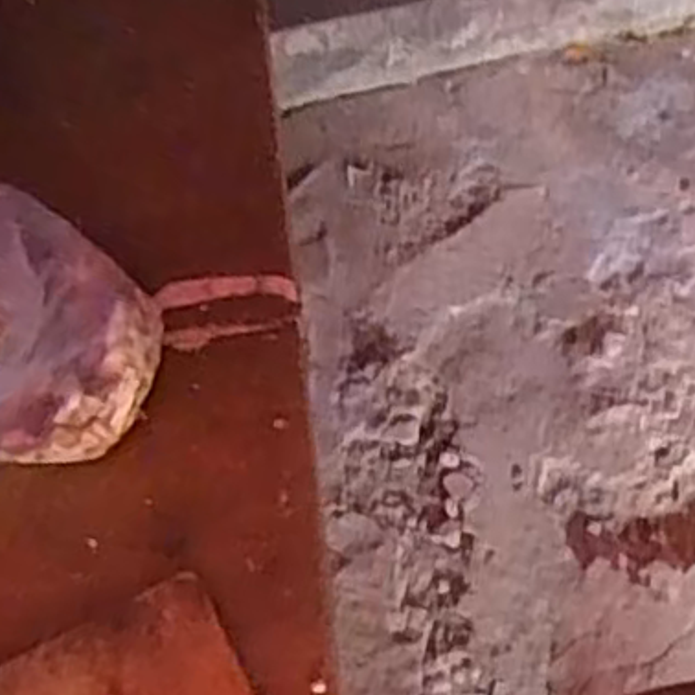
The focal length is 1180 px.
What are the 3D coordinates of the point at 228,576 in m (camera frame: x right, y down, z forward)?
(-0.062, 0.120, 0.621)

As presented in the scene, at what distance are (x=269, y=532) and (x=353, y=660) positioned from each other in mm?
735

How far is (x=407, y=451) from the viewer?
145.1 cm

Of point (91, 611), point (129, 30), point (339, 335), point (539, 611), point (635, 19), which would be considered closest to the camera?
point (91, 611)

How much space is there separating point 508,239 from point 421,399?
10.07 inches

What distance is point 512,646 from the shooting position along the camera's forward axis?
1.326m

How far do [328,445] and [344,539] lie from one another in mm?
118

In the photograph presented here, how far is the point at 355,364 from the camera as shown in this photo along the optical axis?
149.2cm

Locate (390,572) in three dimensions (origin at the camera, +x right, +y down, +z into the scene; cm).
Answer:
(5.1, 26.4, 137.8)

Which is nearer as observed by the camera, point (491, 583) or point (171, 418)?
point (171, 418)

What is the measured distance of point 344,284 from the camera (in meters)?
1.545

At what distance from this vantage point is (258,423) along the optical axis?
664mm

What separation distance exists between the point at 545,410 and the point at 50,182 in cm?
85.5

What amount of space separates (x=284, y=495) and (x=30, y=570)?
141 mm

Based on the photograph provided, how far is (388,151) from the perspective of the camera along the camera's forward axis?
165.4cm

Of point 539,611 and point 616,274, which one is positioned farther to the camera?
point 616,274

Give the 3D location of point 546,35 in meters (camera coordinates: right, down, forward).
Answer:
(0.280, -0.437, 1.637)

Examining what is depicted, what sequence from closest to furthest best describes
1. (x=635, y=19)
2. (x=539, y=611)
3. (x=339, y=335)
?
(x=539, y=611) → (x=339, y=335) → (x=635, y=19)

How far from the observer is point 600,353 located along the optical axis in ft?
4.871

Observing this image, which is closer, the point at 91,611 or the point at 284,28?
the point at 91,611

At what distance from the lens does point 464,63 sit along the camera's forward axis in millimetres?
1654

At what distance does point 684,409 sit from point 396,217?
46.0 cm

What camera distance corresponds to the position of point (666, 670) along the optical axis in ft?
4.169
